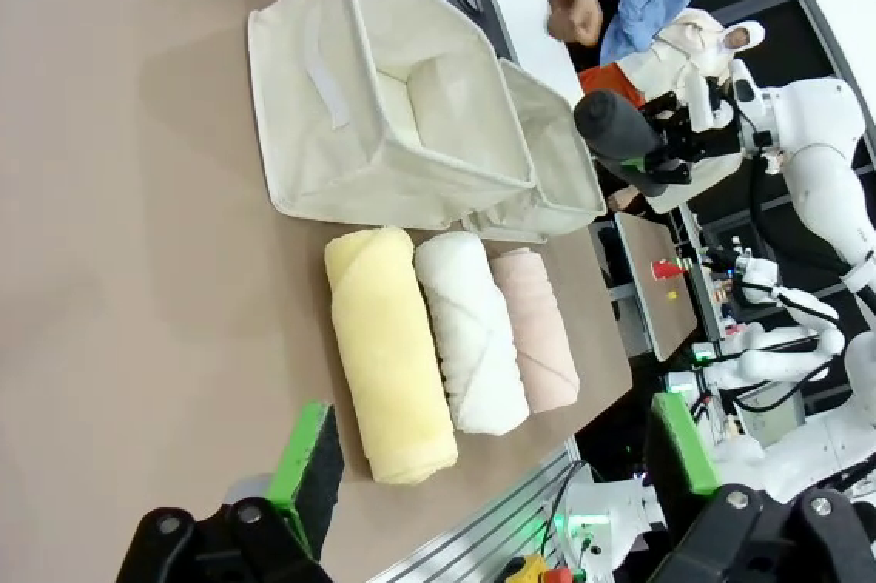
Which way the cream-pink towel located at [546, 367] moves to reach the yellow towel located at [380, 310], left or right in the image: left.
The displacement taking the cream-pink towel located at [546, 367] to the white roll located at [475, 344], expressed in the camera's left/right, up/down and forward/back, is 8.6 centimetres left, 5.2 centimetres up and 14.0 centimetres back.
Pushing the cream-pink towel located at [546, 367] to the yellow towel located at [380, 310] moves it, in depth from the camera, closer
